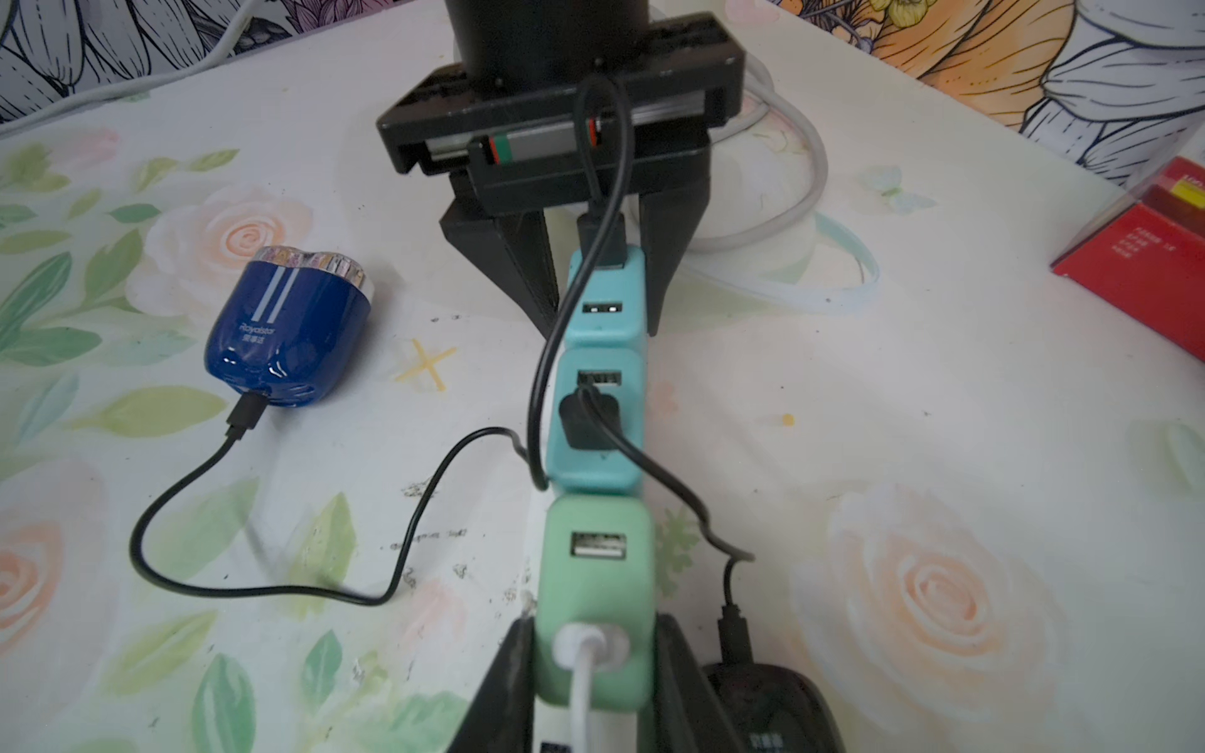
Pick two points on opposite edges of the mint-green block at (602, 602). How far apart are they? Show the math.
Physical span ≈ 2.2 cm
Opposite edges: (538, 600), (655, 605)
Apparent span = √((655 − 538)² + (605 − 600)²) = 117 px
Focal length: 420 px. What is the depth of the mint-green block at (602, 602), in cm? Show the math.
Depth = focal length × physical span / apparent span = 420 × 2.2 / 117 = 7.9 cm
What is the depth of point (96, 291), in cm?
22.2
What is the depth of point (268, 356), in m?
0.175
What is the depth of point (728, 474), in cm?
18.8
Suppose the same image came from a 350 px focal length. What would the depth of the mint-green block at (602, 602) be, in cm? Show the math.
Depth = focal length × physical span / apparent span = 350 × 2.2 / 117 = 6.6 cm
